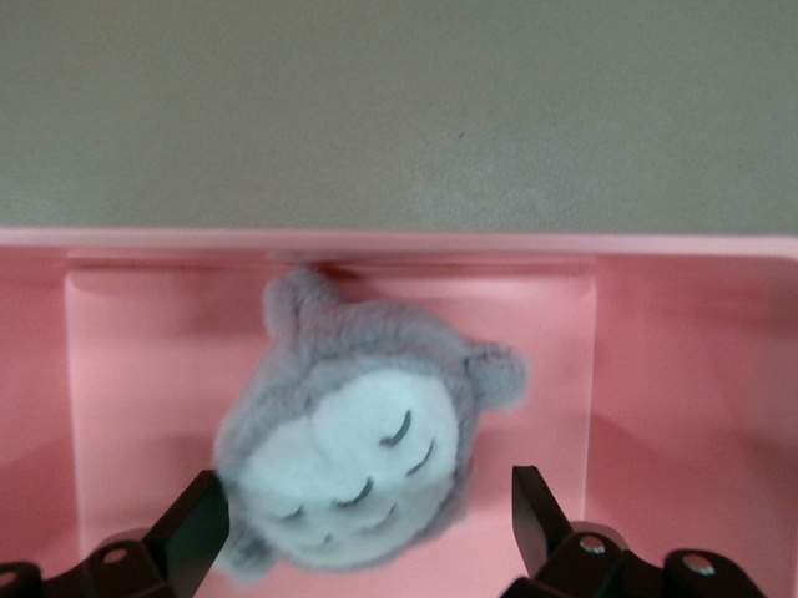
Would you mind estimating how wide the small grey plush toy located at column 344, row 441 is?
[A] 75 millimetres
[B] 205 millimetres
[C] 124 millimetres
A
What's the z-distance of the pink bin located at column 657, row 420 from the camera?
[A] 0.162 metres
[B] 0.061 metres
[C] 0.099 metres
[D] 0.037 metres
A
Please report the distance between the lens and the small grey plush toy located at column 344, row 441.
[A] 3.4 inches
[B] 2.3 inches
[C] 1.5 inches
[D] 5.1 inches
D
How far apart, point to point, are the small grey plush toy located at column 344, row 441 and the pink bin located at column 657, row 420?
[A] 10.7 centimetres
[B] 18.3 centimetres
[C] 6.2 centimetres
A
